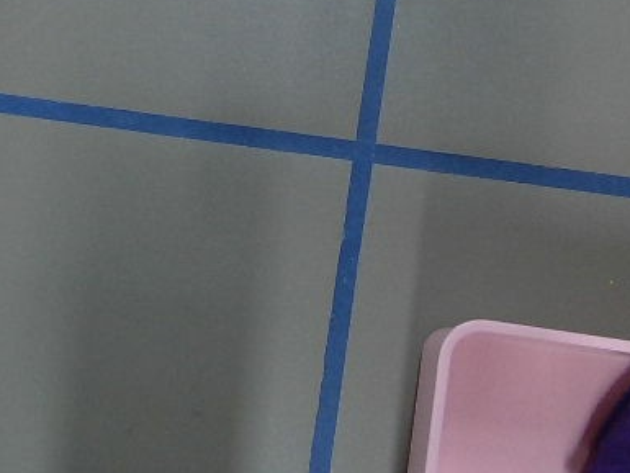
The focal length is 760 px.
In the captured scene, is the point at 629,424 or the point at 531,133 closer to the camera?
the point at 629,424

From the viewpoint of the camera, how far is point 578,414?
14.45 inches

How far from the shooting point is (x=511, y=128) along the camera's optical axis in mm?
378

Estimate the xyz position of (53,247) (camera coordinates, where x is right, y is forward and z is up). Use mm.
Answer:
(-132, 376, -6)

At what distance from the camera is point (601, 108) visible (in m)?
0.378

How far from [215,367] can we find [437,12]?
21.0 cm

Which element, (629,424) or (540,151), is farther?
(540,151)

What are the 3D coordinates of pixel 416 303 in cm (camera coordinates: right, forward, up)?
(4.9, 37.4, -3.3)

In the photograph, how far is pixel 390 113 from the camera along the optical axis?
1.243 ft

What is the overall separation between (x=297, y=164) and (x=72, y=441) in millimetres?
175

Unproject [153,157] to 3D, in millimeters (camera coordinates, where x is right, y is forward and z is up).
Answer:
(-82, 378, 40)

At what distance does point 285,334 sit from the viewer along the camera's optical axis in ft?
1.225

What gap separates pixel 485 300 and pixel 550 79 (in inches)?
4.52

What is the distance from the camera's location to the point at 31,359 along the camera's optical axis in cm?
37.3

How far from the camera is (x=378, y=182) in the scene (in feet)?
1.237

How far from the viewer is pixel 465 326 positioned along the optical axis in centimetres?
27.1

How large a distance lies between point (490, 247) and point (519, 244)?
0.047 feet

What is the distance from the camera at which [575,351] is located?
1.205 ft

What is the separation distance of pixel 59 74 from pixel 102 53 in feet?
0.080

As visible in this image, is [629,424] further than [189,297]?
No

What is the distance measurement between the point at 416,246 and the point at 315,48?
11.2cm
